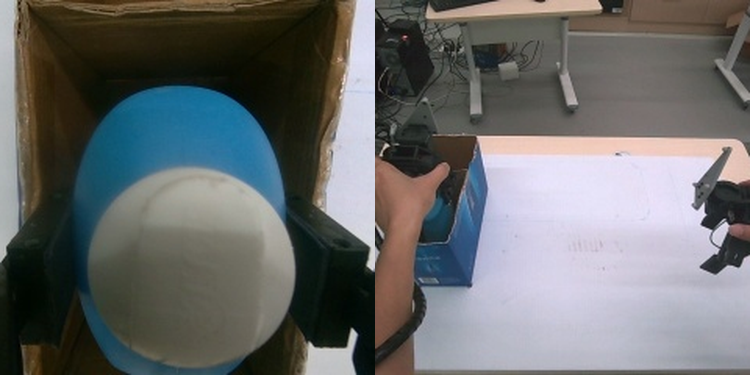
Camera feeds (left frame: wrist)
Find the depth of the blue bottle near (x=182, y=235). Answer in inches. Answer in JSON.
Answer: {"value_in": 2.5}
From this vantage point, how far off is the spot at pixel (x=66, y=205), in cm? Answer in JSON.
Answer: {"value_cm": 8.7}
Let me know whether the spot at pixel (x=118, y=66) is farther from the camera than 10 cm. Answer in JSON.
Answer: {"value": true}
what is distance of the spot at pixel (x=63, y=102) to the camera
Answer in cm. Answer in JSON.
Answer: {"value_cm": 13.1}
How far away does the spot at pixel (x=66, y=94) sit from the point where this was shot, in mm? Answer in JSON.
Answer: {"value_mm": 134}
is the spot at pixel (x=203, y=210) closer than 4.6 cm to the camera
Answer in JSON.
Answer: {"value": false}
